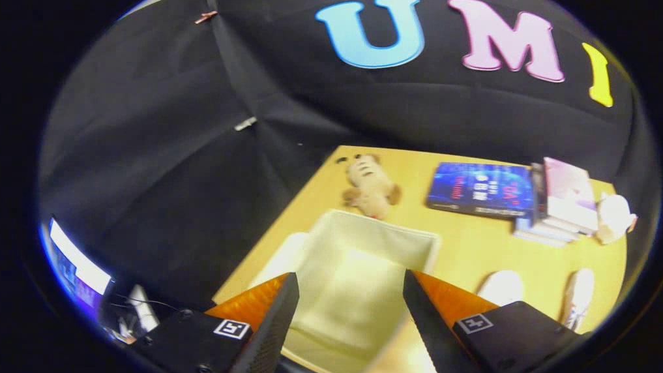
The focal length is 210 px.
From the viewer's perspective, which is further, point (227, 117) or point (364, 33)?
point (227, 117)

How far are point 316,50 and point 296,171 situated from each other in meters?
0.66

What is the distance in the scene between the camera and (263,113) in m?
0.93

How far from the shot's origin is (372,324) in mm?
308

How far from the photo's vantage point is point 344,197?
22.11 inches

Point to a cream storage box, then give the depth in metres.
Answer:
(352, 272), 0.419 metres

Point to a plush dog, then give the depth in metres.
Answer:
[371, 192], 0.521 metres

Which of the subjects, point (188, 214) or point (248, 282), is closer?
point (248, 282)

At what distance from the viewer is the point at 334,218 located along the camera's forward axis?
35.7 centimetres

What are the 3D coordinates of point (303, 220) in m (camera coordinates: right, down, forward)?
(-0.080, 0.107, 0.591)

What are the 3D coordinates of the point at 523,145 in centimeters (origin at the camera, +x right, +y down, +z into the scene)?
(64.3, -16.9, 49.5)

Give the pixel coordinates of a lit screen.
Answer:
(77, 270)

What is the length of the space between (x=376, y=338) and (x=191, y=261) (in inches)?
32.30

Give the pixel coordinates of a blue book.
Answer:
(482,190)

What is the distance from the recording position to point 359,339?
0.29 meters

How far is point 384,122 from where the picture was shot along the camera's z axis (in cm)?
74.8

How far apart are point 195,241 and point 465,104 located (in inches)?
46.14

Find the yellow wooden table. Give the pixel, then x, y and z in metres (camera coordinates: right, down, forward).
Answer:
(476, 253), at (0.299, 0.162, 0.351)

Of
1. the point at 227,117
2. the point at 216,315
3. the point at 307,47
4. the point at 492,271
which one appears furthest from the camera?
the point at 227,117

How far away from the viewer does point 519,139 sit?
1.621 feet

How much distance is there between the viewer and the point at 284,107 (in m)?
0.91

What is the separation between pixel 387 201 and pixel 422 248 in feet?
0.79
